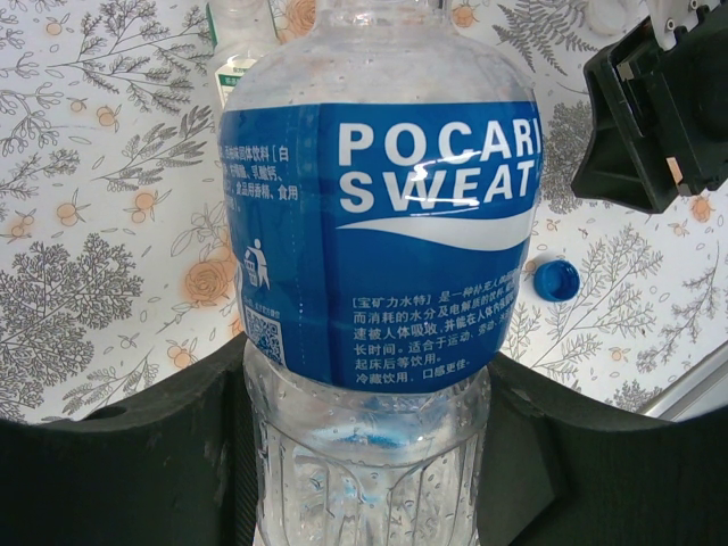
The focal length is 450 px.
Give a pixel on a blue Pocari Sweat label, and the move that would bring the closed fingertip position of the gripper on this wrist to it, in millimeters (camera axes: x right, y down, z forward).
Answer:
(381, 239), offset (2, -24, -83)

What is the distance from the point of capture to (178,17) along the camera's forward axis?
0.308m

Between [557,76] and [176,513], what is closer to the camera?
[176,513]

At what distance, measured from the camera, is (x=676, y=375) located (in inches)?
13.67

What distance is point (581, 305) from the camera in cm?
33.9

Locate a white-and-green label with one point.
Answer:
[231, 77]

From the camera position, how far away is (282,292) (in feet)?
0.241

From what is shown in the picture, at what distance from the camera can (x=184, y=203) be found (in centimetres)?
29.7

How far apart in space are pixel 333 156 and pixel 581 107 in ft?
1.195

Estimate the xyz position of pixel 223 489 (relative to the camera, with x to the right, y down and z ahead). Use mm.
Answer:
(-27, 43, 88)

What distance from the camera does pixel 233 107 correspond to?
0.075 m

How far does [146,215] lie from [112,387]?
112 millimetres

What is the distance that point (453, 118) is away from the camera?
0.213ft

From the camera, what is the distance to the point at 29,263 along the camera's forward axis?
0.278 m

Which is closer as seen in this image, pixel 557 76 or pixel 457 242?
pixel 457 242

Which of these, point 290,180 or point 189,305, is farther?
point 189,305

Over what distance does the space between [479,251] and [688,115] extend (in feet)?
0.752

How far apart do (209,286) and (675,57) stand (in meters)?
0.290

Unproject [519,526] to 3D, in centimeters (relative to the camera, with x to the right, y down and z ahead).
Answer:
(2.7, 4.3, 7.5)
